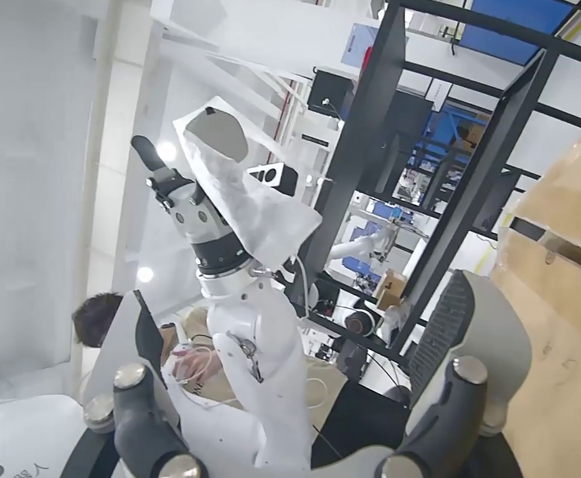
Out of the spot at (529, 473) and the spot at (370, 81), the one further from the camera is the spot at (370, 81).
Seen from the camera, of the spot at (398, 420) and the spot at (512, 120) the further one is the spot at (398, 420).
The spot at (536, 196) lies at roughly 0.223 m from the camera.
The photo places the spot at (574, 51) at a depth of 0.539 m.
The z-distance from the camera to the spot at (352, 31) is 3.522 m.
